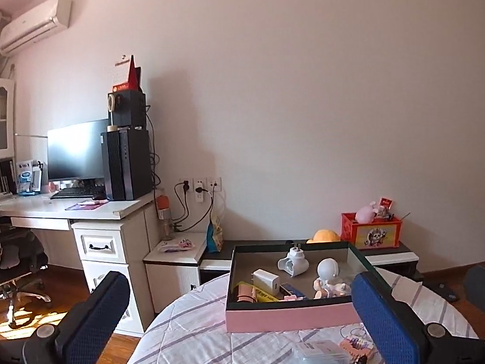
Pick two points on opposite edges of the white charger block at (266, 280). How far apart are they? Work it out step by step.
Physical span ~ 5.9 cm
Opposite edges: (252, 273), (279, 287)
Span in the image = sqrt((279 - 252)**2 + (287 - 273)**2) = 30 px
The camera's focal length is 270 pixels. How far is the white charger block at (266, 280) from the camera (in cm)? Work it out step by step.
Depth = focal length * physical span / span in the image = 270 * 5.9 / 30 = 53.1 cm
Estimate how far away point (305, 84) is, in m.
1.454
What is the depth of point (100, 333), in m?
0.079
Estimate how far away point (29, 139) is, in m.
1.693
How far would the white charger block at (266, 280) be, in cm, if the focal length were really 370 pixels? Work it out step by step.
Depth = focal length * physical span / span in the image = 370 * 5.9 / 30 = 72.8 cm
